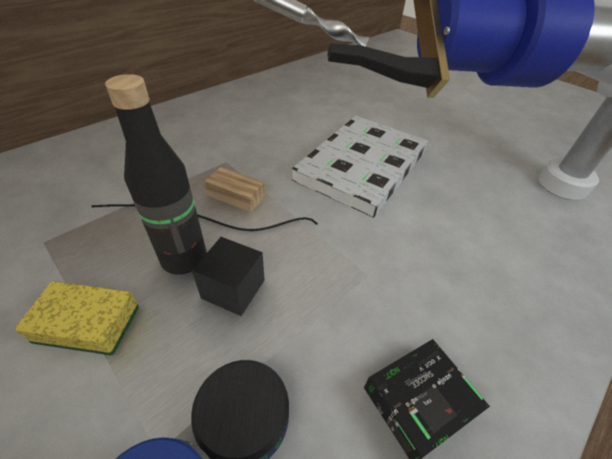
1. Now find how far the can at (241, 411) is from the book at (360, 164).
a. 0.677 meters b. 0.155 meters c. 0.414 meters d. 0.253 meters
c
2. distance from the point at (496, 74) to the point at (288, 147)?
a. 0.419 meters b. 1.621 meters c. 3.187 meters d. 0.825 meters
a
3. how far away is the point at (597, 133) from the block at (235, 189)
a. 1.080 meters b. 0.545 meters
b
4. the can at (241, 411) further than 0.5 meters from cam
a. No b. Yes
a
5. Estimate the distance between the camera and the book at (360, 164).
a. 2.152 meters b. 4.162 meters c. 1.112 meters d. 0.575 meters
d
